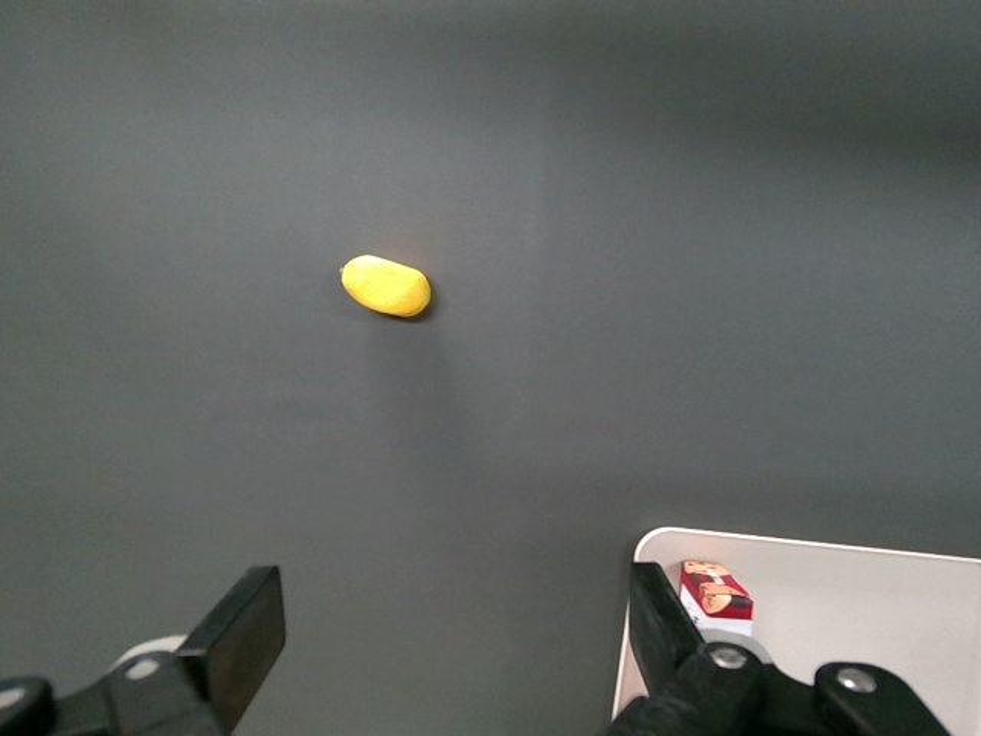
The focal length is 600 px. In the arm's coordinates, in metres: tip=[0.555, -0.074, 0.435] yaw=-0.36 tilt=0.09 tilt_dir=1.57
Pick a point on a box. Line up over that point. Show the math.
Box: at (713, 595)
Where the gripper would land: (494, 395)
Gap right in the picture ≈ 0.195 m
Gap up in the picture ≈ -0.175 m
Picture right, in the arm's axes = (cos(yaw), sin(yaw)) = (cos(-0.36), sin(-0.36)) = (0.936, -0.352)
Picture up, in the arm's axes = (-sin(yaw), cos(yaw)) = (0.352, 0.936)
Move = gap right × picture right + gap up × picture up = 0.195 × (0.936, -0.352) + (-0.175) × (0.352, 0.936) = (0.121, -0.232) m
New position = tip + move = (0.555, -0.074) + (0.121, -0.232) = (0.676, -0.306) m
Length of the move = √(0.121² + (-0.232)²) = 0.262 m
Lined up before moving (within 0.02 m)? 0.262 ≥ 0.02, so no
